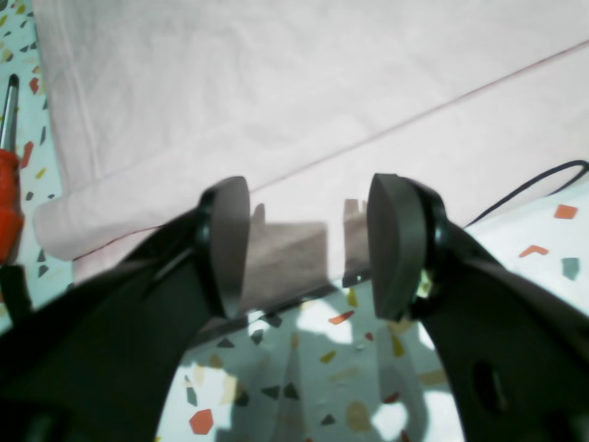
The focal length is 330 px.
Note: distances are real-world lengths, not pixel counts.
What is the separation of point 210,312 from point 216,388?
0.362 feet

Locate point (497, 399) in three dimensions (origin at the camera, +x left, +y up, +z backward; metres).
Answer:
(-0.040, -0.035, -0.062)

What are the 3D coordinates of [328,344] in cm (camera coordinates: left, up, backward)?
(-1.8, -6.3, -16.9)

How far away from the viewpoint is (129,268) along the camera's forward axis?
73 mm

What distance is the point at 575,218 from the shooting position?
140 mm

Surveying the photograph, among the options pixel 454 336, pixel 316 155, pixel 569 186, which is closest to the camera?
pixel 454 336

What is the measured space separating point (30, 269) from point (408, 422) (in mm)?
244

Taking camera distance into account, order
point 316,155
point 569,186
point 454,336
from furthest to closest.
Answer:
point 316,155, point 569,186, point 454,336

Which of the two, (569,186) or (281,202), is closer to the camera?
(569,186)

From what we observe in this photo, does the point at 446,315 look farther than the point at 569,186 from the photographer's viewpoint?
No

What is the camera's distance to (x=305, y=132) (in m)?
0.191

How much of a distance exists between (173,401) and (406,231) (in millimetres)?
173

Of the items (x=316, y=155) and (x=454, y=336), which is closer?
(x=454, y=336)

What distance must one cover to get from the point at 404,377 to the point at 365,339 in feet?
0.080

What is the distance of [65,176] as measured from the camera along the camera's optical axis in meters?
0.236

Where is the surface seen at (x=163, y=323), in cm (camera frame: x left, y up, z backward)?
(2.9, -2.3, -7.7)

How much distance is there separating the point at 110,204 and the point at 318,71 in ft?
0.472

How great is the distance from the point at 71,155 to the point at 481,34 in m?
0.266

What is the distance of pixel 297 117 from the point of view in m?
0.194

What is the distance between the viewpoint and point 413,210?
0.083 meters

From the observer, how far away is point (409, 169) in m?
0.169

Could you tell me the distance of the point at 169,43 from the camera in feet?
0.783

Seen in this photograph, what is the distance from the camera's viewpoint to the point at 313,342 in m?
0.172
